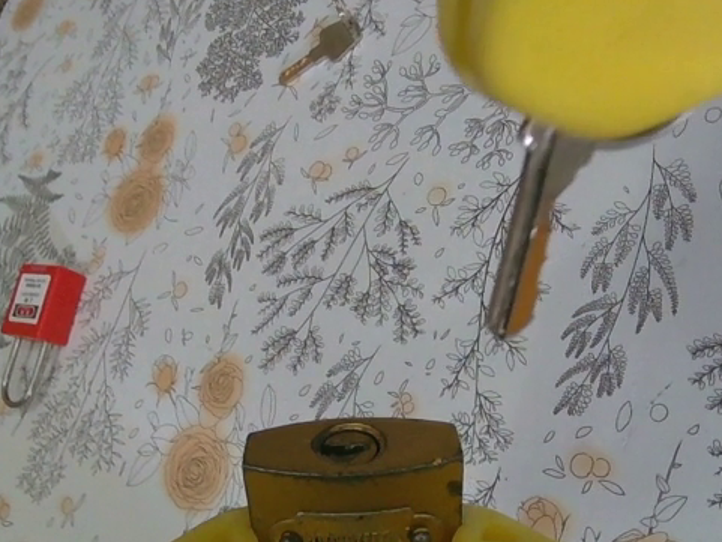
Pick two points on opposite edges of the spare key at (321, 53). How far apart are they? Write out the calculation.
Physical size ~ 4.8 cm
Endpoints: (293, 82), (355, 19)
Apparent size = sqrt((355 - 293)**2 + (82 - 19)**2) = 88 px
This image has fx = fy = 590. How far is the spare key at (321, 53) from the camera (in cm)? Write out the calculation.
Depth = focal length * physical size / apparent size = 590 * 4.8 / 88 = 32.2 cm
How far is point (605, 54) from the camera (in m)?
0.041
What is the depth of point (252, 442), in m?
0.082
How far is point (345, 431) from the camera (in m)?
0.083
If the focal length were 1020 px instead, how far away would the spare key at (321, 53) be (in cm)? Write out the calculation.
Depth = focal length * physical size / apparent size = 1020 * 4.8 / 88 = 55.6 cm
